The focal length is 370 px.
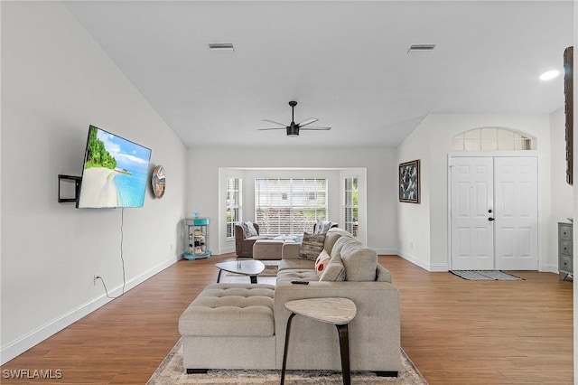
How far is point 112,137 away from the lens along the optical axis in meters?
4.02

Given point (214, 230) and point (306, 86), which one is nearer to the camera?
point (306, 86)

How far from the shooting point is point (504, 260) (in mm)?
6371

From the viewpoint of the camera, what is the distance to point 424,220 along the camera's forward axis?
662cm

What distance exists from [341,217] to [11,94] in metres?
7.38

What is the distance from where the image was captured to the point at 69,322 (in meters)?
3.71

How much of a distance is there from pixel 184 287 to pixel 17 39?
11.5 feet

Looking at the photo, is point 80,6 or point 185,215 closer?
point 80,6

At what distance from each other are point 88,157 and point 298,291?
2459 millimetres

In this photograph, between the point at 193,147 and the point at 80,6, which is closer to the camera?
the point at 80,6

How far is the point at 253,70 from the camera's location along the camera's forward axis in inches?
191

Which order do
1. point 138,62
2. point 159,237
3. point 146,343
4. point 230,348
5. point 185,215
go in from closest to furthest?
1. point 230,348
2. point 146,343
3. point 138,62
4. point 159,237
5. point 185,215

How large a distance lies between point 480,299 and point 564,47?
3.21 m

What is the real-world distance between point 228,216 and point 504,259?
5.70 metres

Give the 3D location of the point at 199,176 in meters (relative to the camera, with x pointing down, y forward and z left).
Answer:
(-0.35, 8.17, 2.00)

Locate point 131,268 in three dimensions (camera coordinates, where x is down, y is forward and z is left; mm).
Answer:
(1083, 5215, 2236)

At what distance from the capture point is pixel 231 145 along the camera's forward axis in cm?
802

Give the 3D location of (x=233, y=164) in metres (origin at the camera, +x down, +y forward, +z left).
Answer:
(-0.62, 8.23, 1.24)

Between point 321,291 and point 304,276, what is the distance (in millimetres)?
1250

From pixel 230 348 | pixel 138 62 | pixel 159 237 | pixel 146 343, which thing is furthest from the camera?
pixel 159 237

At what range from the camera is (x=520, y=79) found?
5164mm

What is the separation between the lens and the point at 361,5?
3.63m

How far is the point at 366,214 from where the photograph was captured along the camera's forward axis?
8203 mm
